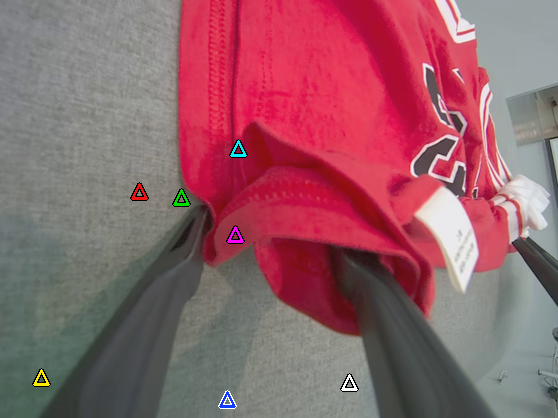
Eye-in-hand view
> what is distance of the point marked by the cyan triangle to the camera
approximately 10.4 cm
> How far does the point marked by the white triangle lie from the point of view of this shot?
approximately 15.3 cm
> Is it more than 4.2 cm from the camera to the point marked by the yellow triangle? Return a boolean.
true
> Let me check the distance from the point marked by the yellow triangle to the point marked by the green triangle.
approximately 6.3 cm
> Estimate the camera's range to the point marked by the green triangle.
approximately 9.5 cm
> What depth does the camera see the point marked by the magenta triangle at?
approximately 8.2 cm
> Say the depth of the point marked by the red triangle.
approximately 8.7 cm
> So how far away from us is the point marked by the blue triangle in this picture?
approximately 10.6 cm
